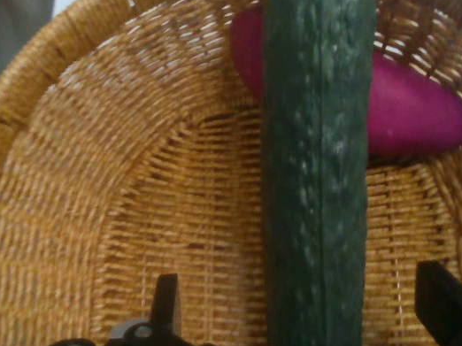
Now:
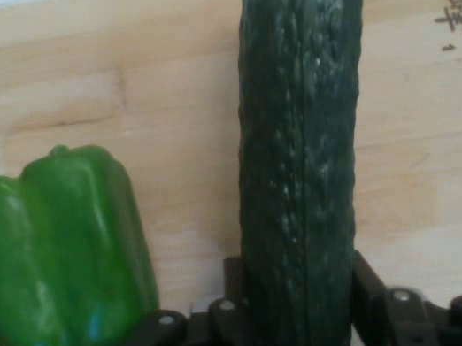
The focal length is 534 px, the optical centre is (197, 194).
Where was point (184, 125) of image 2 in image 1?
out of view
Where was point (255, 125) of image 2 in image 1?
moved
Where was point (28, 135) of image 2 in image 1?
out of view
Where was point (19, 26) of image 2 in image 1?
out of view
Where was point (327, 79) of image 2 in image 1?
moved
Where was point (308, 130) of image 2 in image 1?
moved
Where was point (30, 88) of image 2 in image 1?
out of view
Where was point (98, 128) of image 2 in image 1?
out of view
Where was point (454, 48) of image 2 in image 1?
out of view
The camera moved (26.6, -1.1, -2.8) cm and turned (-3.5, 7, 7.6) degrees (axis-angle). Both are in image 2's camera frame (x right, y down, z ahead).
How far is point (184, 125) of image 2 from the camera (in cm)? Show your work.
In image 1: out of view, so can't triangulate
Depth by eye ≈ 25.0 cm
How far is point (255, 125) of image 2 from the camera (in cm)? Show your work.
In image 1: it moved, so can't triangulate
Depth by eye ≈ 15.0 cm
